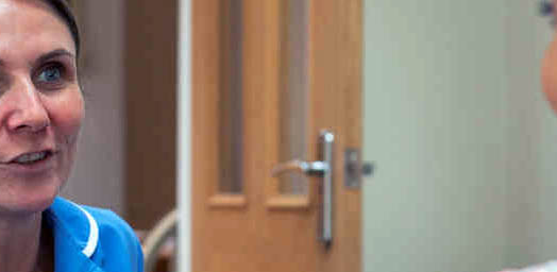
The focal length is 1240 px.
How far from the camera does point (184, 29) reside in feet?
10.9

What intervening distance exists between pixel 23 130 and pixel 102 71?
4613 mm

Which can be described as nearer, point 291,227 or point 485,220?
point 291,227

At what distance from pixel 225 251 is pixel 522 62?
1239mm

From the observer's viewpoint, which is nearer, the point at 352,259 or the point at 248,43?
the point at 352,259

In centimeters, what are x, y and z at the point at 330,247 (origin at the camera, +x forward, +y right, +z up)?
(255, 11, -23)

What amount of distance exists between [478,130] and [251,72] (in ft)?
3.64

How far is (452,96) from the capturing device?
149 inches

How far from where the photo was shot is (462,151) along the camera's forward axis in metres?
3.81

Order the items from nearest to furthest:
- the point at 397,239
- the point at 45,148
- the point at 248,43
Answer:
the point at 45,148 < the point at 248,43 < the point at 397,239

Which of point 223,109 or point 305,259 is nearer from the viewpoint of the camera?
point 305,259

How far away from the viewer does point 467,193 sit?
12.5 ft

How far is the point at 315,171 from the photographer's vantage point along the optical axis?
2.57 metres

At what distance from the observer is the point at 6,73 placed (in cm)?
133

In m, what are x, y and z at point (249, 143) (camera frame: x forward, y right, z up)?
(2.98, -0.07, -0.02)

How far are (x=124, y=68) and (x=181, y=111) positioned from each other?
262 cm

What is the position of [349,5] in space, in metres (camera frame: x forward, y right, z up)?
(2.48, 0.14, 0.26)

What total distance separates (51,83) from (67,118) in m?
0.04

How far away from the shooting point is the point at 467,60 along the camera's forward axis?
3.79 metres

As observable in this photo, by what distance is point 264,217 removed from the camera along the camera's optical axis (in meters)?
2.87

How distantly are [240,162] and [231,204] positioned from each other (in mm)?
125

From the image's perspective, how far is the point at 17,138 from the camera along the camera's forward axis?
132cm

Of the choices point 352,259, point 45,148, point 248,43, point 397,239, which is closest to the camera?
point 45,148
